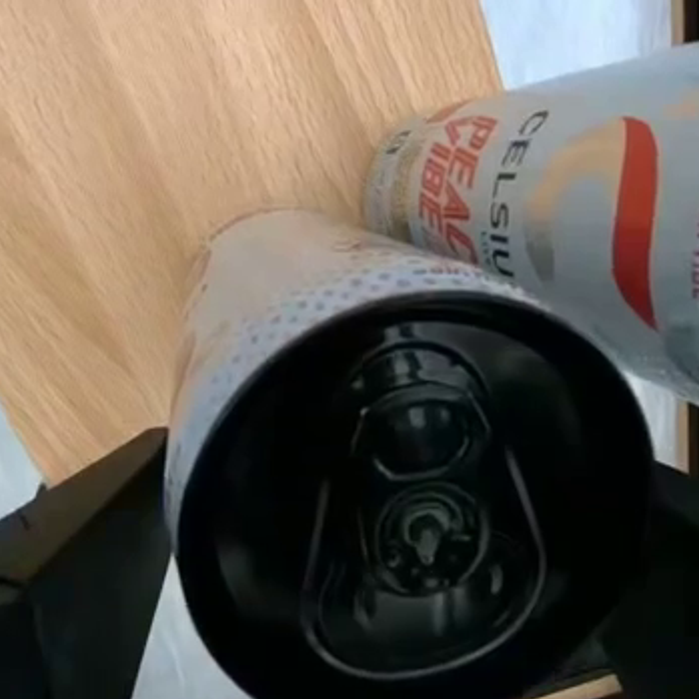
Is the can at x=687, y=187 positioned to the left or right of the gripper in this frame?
Right

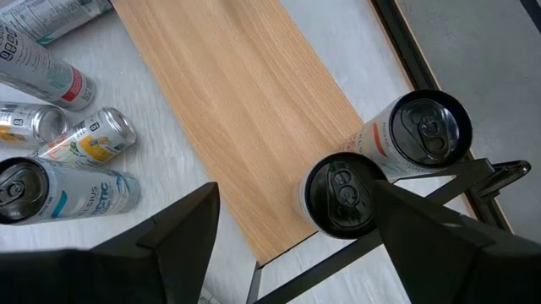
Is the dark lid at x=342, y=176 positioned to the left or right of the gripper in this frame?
Right

